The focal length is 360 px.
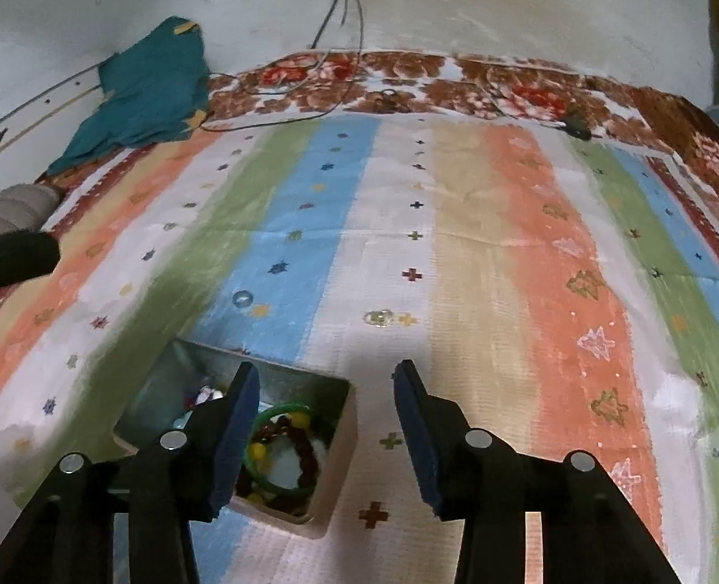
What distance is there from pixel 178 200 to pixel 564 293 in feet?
1.784

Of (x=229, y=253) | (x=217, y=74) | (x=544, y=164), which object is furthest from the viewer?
(x=217, y=74)

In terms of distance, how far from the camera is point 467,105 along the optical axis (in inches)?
27.39

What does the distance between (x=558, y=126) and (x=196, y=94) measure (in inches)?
35.79

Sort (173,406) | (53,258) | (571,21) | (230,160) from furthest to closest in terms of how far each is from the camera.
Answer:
(571,21) → (230,160) → (173,406) → (53,258)

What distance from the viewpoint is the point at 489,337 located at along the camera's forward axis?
298 millimetres

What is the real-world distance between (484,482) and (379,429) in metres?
0.195

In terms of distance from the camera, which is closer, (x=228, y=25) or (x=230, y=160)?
(x=230, y=160)

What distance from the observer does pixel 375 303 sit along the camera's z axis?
33.4cm

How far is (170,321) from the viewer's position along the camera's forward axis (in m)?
0.330

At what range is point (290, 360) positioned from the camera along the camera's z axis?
0.979 feet

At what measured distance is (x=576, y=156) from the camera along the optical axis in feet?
1.778

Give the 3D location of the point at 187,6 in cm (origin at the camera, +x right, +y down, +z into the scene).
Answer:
(-52.7, -91.4, 77.3)

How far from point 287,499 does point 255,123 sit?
2.413 ft

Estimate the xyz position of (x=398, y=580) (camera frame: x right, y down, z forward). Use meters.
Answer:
(0.028, 0.174, 0.165)

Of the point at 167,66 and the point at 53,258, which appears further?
the point at 167,66

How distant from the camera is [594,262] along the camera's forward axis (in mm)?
352

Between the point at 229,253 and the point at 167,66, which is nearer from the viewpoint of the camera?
the point at 229,253

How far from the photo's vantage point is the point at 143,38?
0.847 metres

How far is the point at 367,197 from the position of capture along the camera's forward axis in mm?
460

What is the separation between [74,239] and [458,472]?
2.122 ft

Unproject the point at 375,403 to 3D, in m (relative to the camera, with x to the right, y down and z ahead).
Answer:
(0.013, 0.085, 0.266)

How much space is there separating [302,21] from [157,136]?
1.731 feet
